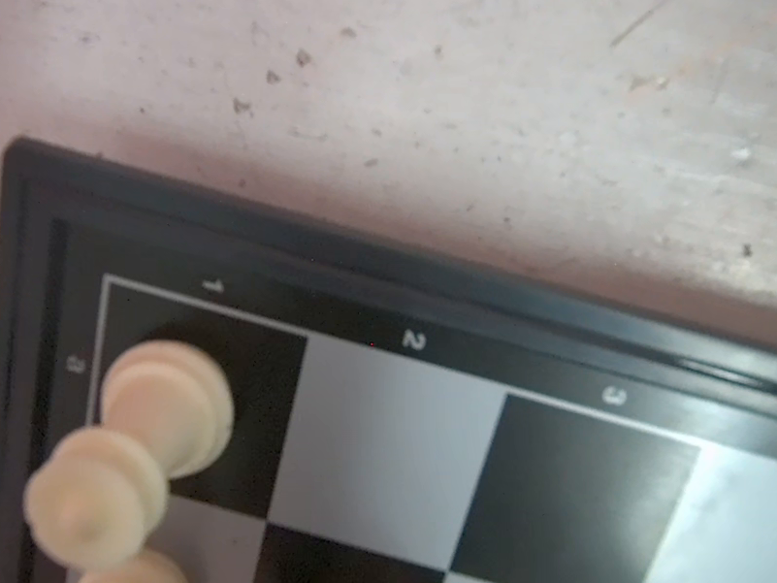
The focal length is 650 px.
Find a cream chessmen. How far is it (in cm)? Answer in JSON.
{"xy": [167, 403], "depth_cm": 7.9}
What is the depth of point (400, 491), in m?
0.092
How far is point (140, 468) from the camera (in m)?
0.067
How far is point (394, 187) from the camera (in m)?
0.100
